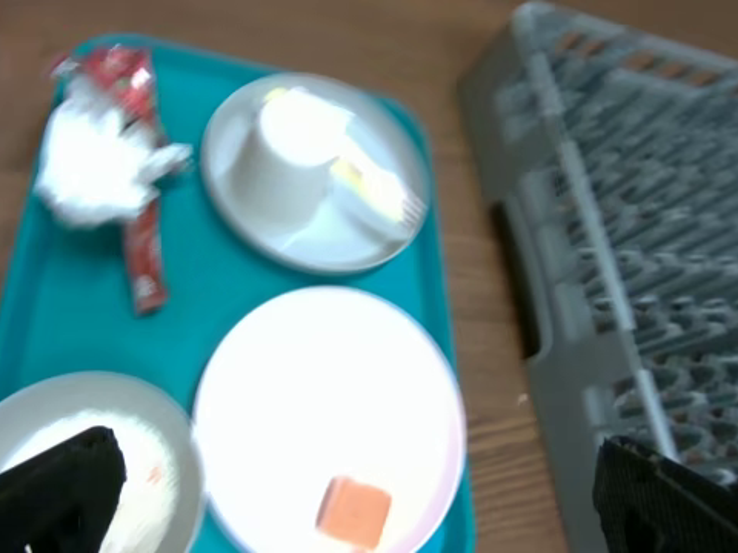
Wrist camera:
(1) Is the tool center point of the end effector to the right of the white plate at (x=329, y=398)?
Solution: Yes.
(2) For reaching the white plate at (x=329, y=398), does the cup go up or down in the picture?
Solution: Down.
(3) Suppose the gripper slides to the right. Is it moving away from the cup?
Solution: Yes.
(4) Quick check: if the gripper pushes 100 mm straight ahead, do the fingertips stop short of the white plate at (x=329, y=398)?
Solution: Yes.
